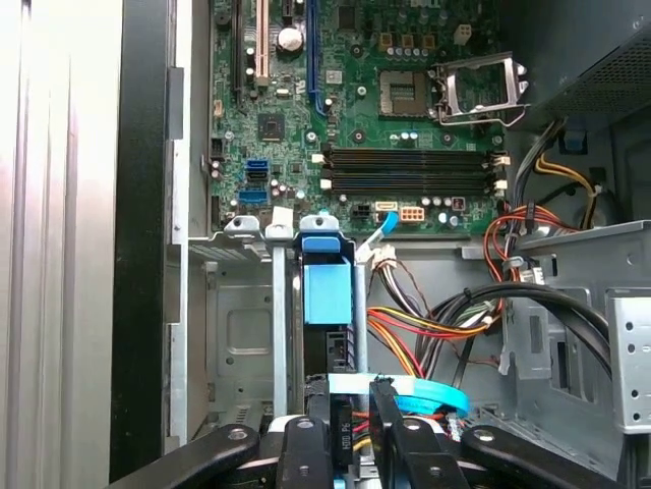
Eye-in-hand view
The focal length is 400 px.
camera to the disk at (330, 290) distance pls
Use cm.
18.2
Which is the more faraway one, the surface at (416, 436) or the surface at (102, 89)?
surface at (102, 89)
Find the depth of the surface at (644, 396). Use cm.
18.4
